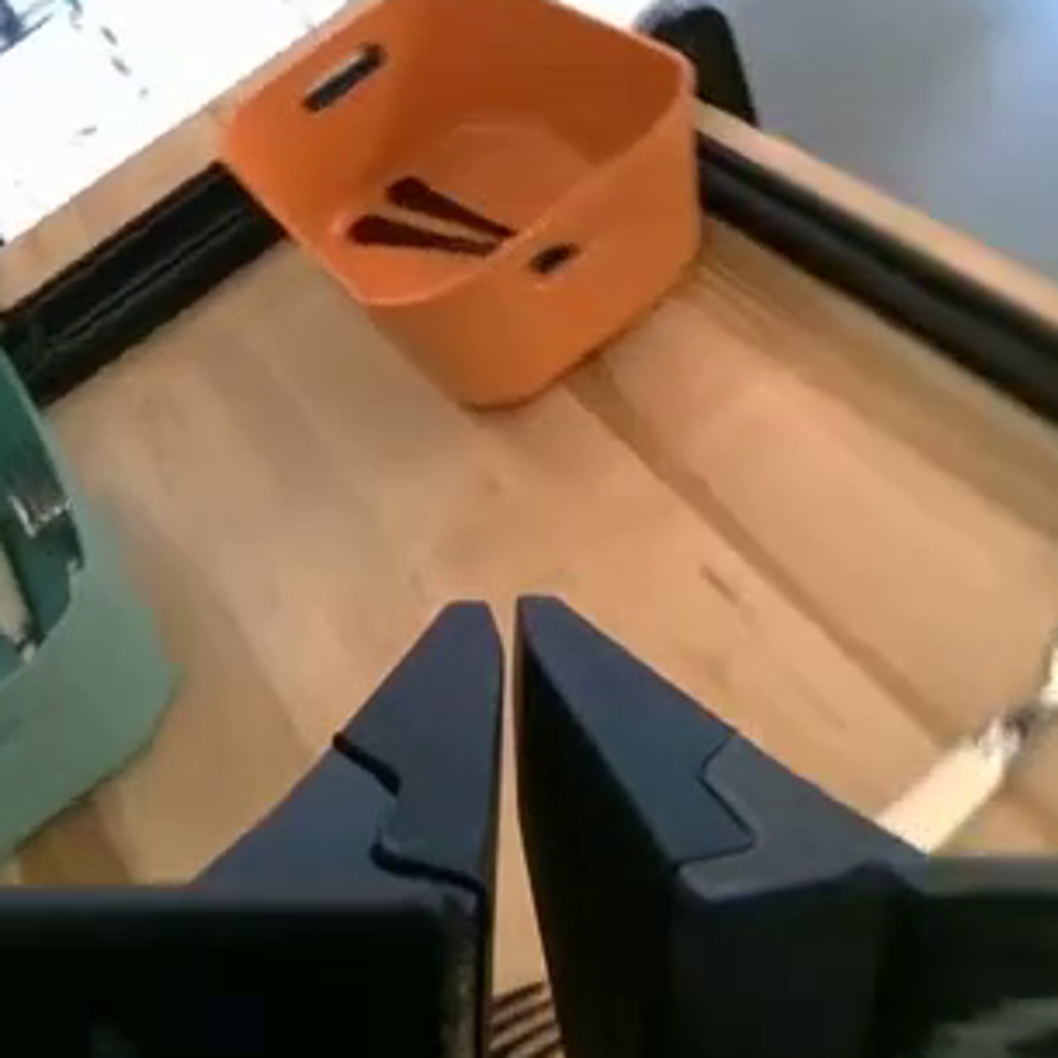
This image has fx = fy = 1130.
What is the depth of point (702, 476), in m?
0.386
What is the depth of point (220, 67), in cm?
261.6
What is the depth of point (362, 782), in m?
0.068
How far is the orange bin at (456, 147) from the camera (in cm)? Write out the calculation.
True span ≈ 16.6 cm
Edges: (355, 294), (623, 33)
Span in pixels = sqrt((623 - 355)^2 + (294 - 33)^2) = 374 px
Depth = focal length * true span / span in pixels = 1130 * 16.6 / 374 = 50.2 cm
